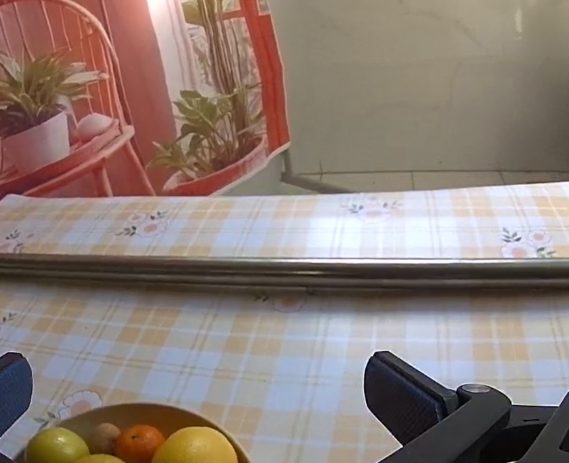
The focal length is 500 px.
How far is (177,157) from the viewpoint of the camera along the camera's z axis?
3.833 ft

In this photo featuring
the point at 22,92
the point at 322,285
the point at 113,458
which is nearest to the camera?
the point at 113,458

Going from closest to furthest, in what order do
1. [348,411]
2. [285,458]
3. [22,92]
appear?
[285,458] < [348,411] < [22,92]

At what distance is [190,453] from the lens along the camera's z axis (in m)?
0.29

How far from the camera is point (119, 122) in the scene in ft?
3.32

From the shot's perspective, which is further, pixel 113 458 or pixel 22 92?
pixel 22 92

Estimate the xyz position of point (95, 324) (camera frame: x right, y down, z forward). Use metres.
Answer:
(-0.184, 0.093, 0.475)

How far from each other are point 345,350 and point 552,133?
1371mm

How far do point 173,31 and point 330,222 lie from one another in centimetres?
70.1

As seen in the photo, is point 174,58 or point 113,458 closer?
point 113,458

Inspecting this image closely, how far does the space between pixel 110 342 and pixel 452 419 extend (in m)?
0.42

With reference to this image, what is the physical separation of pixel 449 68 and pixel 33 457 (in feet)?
4.71

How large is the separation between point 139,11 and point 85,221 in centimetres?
54.7

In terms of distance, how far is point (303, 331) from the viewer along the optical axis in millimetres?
439

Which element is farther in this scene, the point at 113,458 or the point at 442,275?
the point at 442,275

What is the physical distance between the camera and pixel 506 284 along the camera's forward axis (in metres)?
0.43

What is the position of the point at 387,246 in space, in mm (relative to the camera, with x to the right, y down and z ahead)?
(107, 15, 524)

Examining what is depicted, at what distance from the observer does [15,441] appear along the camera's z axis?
35.6 centimetres

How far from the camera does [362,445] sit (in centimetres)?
33.6

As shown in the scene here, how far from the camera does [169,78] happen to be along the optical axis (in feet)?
3.55

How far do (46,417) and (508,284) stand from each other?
0.42m

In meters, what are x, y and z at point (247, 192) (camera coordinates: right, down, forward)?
(-0.099, -0.105, 1.381)

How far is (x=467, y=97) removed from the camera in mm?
1441
